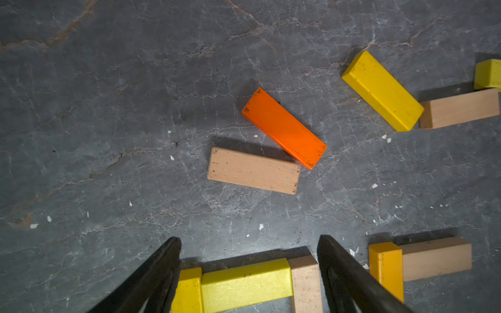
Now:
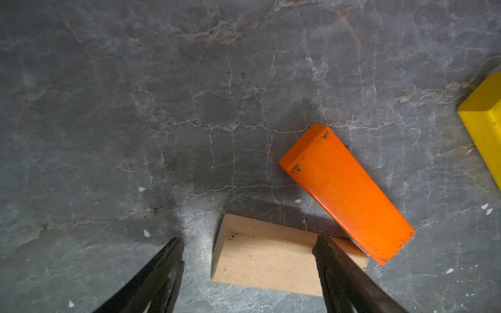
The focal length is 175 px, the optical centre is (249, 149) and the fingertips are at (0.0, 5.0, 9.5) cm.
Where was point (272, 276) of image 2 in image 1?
[241, 176]
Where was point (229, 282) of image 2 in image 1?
[217, 179]
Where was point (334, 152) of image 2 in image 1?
[266, 100]
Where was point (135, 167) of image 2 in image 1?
[166, 119]
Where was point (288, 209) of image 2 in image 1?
[251, 141]
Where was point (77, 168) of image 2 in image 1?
[139, 122]
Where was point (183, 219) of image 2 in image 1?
[191, 148]
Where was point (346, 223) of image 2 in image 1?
[280, 140]
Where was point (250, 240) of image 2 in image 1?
[225, 153]
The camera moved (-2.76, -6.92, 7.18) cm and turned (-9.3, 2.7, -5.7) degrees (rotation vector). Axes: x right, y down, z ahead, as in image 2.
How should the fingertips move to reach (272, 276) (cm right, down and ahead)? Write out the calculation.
Match in image 1: (241, 176)
Lens distortion: small
Corrected for the turn = (241, 176) rotated by (9.3, -2.7, 5.7) degrees = (232, 146)
Parallax in y = 146 - 276 = -130 px
Pixels from centre = 146 - 149 = -3 px
Depth = (focal length × move down - pixels from centre × move ahead) / parallax = (175 × (-6.92) - (-3) × 7.18) / (-130) = (-1211 - (-21.54)) / (-130) = -1189.46 / (-130) = 9.1 cm
Right of the camera ≈ 1.2 cm
Down from the camera ≈ 6.2 cm
From the fingertips = (right, down, depth) - fingertips = (1.2, 6.2, 9.1) - (0.0, 5.0, 9.5) = (1.2, 1.2, -0.4) cm
Would closing now pinch that exact spot? yes
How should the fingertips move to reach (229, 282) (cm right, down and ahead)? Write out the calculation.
Match in image 1: (217, 179)
Lens distortion: small
Corrected for the turn = (217, 179) rotated by (9.3, -2.7, 5.7) degrees = (207, 147)
Parallax in y = 147 - 282 = -135 px
Pixels from centre = 147 - 149 = -2 px
Depth = (focal length × move down - pixels from centre × move ahead) / parallax = (175 × (-6.92) - (-2) × 7.18) / (-135) = (-1211 - (-14.36)) / (-135) = -1196.64 / (-135) = 8.9 cm
Right of the camera ≈ -1.0 cm
Down from the camera ≈ 6.3 cm
From the fingertips = (right, down, depth) - fingertips = (-1.0, 6.3, 8.9) - (0.0, 5.0, 9.5) = (-1.0, 1.3, -0.6) cm
Would closing now pinch that exact spot? yes
